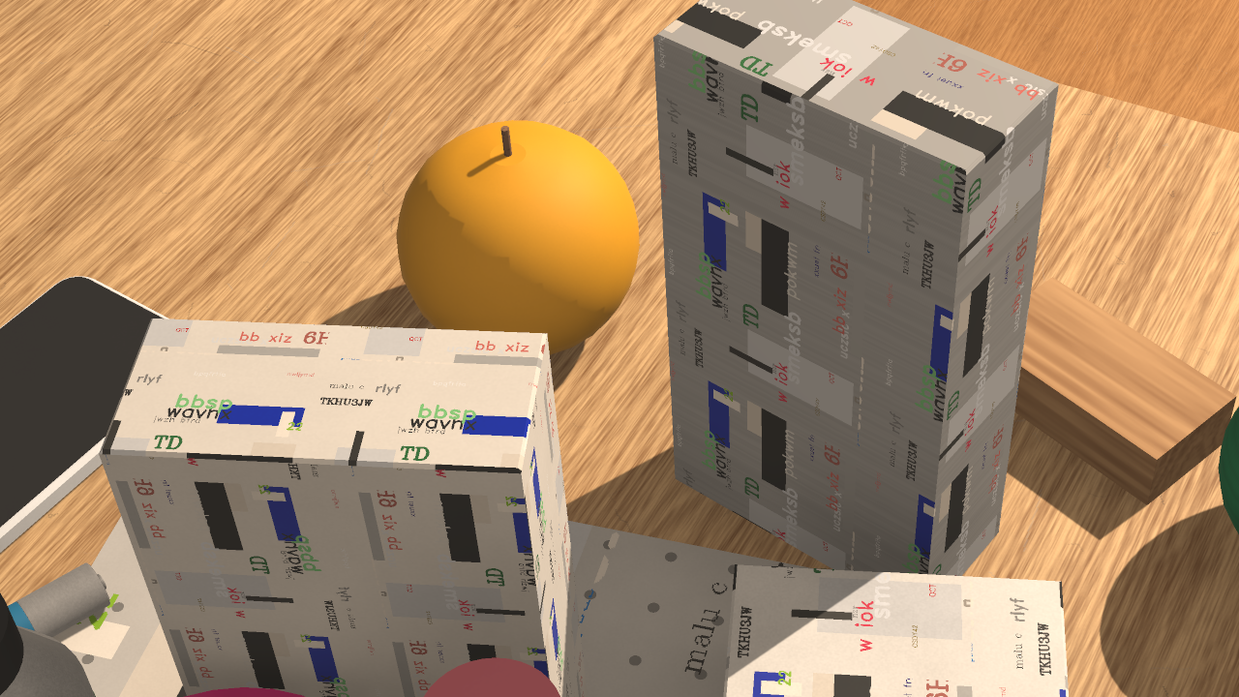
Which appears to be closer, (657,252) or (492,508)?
(492,508)

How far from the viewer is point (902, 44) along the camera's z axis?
0.476 metres

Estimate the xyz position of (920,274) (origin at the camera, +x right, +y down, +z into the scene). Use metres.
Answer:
(0.072, -0.018, 0.473)

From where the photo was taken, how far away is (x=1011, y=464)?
601mm

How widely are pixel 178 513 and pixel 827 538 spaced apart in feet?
0.709

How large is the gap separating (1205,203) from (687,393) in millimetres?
222

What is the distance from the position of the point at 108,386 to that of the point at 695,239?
0.219 meters

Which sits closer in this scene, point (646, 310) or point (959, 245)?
point (959, 245)

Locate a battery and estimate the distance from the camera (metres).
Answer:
[62, 602], 0.566 metres

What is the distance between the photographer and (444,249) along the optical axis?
599mm

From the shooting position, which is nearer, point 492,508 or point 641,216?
point 492,508

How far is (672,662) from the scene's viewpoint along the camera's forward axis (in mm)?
556

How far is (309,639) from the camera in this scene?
445mm

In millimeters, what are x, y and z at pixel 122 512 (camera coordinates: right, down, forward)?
(-106, 35, 419)

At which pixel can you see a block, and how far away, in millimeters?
(1115, 394), 591 millimeters

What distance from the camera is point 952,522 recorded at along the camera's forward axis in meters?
0.543

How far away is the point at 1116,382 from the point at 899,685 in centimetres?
14.4

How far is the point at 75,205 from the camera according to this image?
710 mm

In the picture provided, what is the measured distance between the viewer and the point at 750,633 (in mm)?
515
